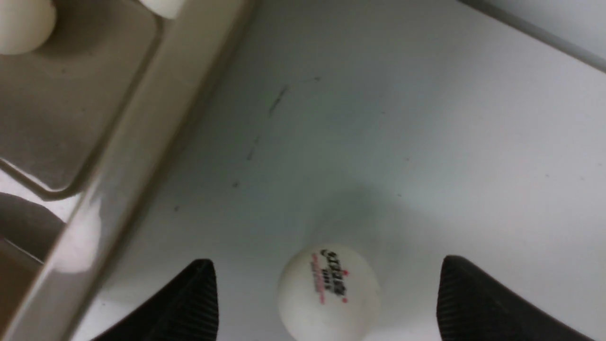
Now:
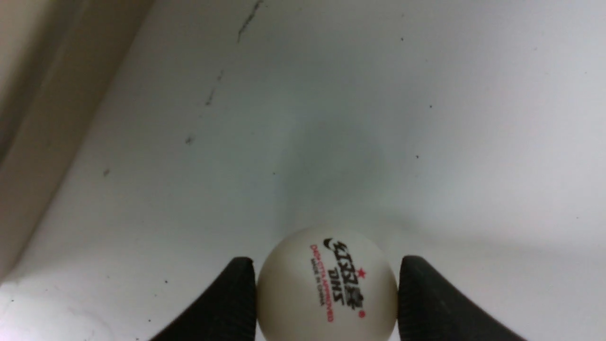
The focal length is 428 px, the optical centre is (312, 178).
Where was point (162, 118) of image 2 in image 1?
[216, 170]
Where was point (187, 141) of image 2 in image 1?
[233, 185]
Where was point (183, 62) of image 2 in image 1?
[232, 131]
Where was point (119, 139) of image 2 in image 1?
[186, 184]
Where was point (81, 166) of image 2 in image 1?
[159, 204]
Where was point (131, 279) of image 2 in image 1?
hidden
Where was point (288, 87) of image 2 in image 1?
[304, 146]
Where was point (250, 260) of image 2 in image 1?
on the gripper
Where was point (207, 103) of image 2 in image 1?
[248, 158]
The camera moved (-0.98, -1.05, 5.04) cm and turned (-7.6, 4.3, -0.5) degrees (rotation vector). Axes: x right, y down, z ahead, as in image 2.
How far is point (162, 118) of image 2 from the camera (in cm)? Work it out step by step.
Match in image 1: (216, 170)
Lens distortion: small
Corrected for the turn = (216, 170) rotated by (7.6, -4.3, 0.5) degrees = (181, 111)
Parallax in x = 181 − 162 = 19 px
Pixels from centre = 181 − 312 = -131 px
Depth = (focal length × move right − pixels from centre × move ahead) / parallax = (428 × (-0.98) − (-131) × 5.04) / 19 = (-419.44 − (-660.24)) / 19 = 240.8 / 19 = 12.7 cm
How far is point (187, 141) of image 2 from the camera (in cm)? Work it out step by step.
Match in image 1: (233, 185)
Lens distortion: small
Corrected for the turn = (233, 185) rotated by (7.6, -4.3, 0.5) degrees = (199, 127)
Parallax in y = 127 − 141 = -14 px
Pixels from centre = 127 − 178 = -51 px
Depth = (focal length × move down − pixels from centre × move ahead) / parallax = (428 × (-1.05) − (-51) × 5.04) / (-14) = (-449.4 − (-257.04)) / (-14) = -192.36 / (-14) = 13.7 cm
